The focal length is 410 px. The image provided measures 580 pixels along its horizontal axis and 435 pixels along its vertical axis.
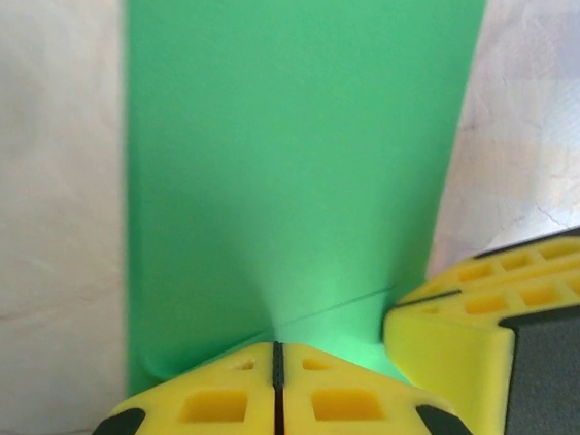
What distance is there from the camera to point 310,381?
0.071 metres

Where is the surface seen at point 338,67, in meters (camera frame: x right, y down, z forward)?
(0.010, -0.032, 0.087)

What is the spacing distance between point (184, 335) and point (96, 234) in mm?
27

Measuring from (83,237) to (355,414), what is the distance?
5.5cm

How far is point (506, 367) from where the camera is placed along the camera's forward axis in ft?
0.296

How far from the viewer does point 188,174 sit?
0.069m

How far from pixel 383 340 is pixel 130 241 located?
8.9cm

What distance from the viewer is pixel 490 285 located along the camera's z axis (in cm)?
11.4

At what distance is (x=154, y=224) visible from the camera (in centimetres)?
6.8

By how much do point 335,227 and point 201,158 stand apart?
1.61 inches

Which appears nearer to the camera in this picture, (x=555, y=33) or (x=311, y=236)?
(x=311, y=236)

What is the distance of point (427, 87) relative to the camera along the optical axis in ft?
0.360

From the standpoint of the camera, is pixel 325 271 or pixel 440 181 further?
pixel 440 181

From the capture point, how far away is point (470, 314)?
4.27 inches

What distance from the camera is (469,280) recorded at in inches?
5.08

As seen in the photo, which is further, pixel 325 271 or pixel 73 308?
pixel 325 271

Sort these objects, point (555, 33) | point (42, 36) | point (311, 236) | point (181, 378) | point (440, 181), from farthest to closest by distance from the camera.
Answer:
point (555, 33) > point (440, 181) > point (311, 236) > point (181, 378) > point (42, 36)

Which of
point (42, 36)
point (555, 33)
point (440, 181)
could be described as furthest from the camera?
point (555, 33)

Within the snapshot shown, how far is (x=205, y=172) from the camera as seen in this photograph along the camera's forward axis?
72 mm

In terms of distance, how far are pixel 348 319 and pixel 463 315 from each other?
2.9cm

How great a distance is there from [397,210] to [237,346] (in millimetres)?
58

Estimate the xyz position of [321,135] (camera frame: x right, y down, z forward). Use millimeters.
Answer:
(7, -18, 88)

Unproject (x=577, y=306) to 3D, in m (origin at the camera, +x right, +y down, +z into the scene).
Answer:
(0.061, 0.019, 0.088)
